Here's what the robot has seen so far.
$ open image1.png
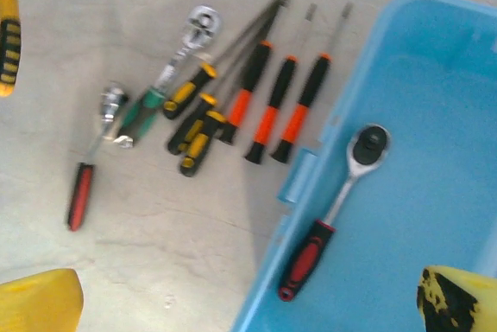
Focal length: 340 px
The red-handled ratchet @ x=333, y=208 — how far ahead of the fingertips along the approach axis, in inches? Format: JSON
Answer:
{"result_in": 6.0}
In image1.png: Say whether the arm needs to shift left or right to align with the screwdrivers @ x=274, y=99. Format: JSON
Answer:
{"result": "right"}
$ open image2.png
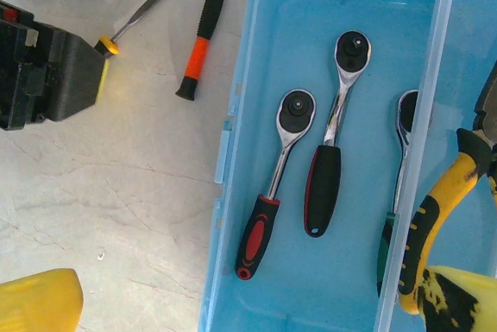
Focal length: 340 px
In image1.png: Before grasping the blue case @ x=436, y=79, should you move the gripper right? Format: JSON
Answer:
{"result": true}
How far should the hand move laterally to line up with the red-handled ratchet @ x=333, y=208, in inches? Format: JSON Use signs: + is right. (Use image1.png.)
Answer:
{"right_in": 2.7}
